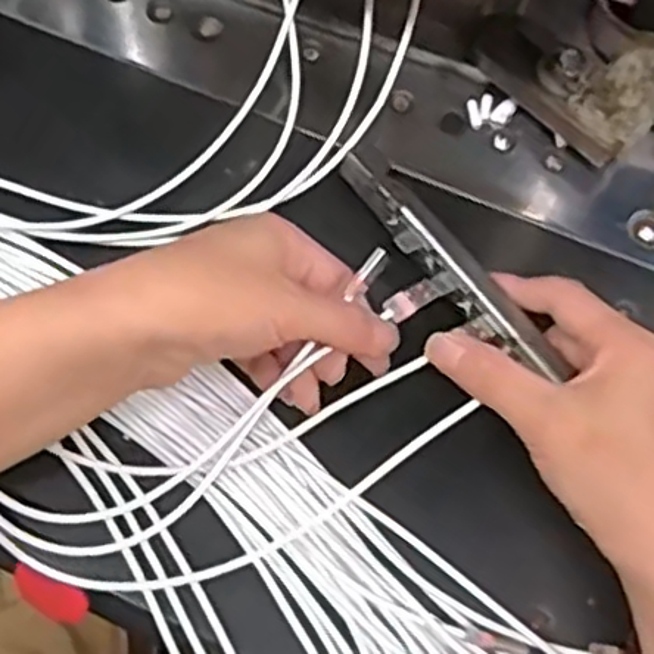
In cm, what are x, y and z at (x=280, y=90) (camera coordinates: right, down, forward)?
(-2.5, -12.6, 46.7)

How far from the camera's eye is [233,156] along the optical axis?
46.6cm

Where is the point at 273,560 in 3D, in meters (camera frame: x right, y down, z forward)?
(-0.023, 0.100, 0.382)

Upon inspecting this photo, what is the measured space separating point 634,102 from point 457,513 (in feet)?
0.717

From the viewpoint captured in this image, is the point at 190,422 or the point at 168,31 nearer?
the point at 190,422

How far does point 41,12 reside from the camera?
24.76 inches

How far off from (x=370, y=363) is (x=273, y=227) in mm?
76

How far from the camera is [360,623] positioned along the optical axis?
38.2 cm

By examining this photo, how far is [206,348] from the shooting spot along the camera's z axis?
0.361m

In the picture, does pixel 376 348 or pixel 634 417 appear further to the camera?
pixel 376 348

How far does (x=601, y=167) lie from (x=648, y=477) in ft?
0.632

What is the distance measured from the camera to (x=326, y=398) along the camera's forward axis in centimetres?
39.9

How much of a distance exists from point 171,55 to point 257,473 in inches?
10.05

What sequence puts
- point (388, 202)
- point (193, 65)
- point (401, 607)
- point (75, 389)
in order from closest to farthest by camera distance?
point (75, 389)
point (401, 607)
point (388, 202)
point (193, 65)

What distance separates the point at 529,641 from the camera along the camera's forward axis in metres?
0.387

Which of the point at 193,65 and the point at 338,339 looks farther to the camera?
the point at 193,65

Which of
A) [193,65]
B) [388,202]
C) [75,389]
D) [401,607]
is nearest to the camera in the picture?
[75,389]

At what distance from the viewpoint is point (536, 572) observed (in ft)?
1.354

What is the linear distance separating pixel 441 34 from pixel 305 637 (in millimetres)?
319

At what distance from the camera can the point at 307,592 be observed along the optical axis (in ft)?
1.260

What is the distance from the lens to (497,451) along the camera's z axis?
0.433m

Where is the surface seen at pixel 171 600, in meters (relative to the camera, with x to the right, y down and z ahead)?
(-0.068, 0.119, 0.386)

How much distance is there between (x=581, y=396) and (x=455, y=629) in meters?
0.112
